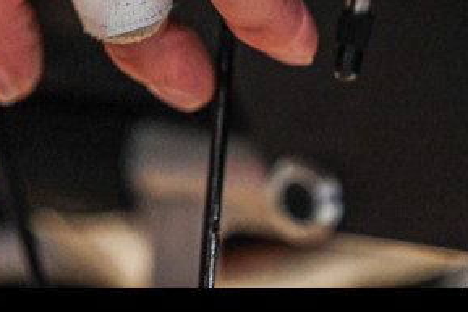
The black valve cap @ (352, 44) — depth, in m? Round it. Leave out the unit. 0.38
